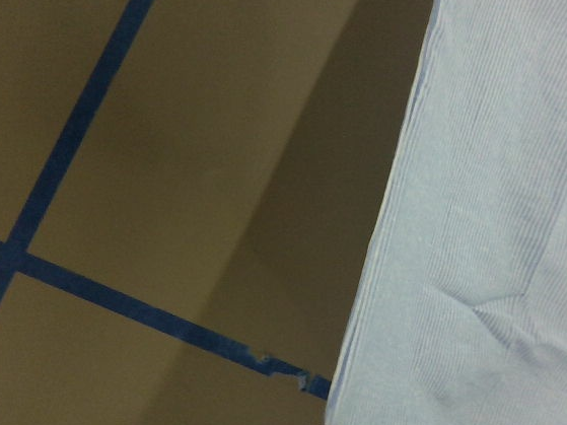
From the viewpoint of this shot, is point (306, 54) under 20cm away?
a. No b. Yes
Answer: a. No
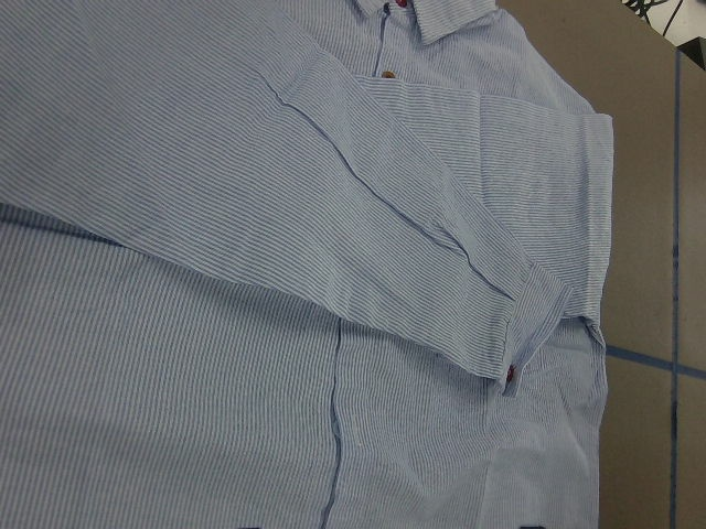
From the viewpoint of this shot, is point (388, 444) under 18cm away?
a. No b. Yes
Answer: a. No
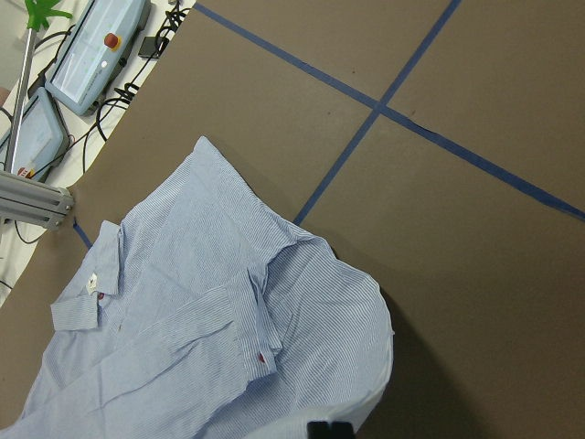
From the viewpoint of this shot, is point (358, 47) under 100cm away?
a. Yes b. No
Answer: a. Yes
